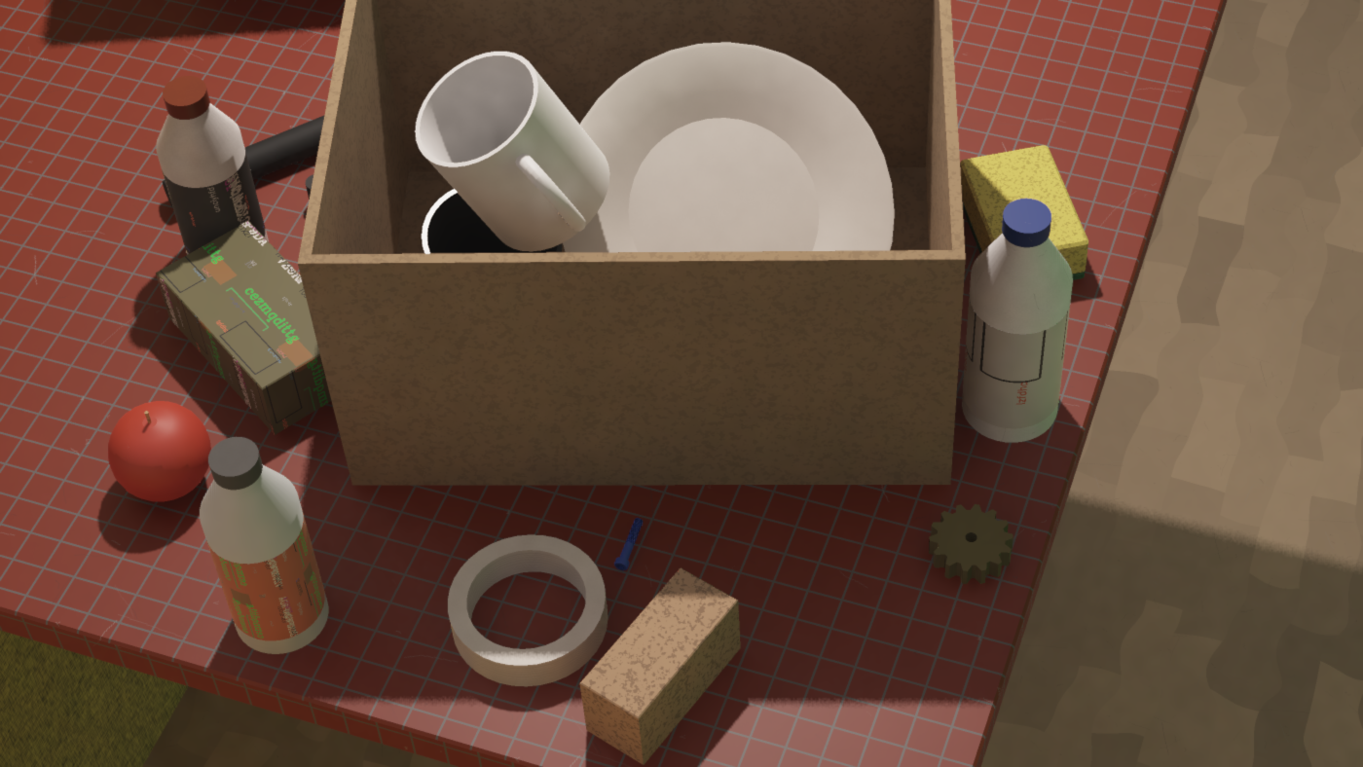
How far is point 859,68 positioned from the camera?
5.610 feet

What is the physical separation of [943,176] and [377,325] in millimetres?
368

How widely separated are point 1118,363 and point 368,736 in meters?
1.530

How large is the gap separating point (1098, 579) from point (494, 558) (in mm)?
1255

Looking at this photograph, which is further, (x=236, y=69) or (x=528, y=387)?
(x=236, y=69)

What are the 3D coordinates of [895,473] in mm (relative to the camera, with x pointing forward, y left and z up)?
(1591, -141, -59)

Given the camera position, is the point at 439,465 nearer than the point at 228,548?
No

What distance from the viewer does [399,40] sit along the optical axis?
1.704 metres

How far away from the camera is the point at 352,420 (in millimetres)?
1567

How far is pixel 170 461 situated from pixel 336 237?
7.46 inches

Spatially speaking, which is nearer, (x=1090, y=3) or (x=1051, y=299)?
(x=1051, y=299)

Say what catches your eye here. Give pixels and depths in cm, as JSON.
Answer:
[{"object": "gear", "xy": [971, 544], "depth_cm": 154.9}, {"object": "box", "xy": [249, 323], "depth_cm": 165.1}]

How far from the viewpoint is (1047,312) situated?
1.522 metres

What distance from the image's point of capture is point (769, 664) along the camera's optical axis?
4.970ft

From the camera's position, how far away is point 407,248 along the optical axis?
175.5 cm

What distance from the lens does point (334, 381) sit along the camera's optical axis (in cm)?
153.7

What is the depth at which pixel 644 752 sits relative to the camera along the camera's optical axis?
146.4 cm

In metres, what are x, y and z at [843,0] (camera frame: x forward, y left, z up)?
(1.662, -0.112, 0.264)
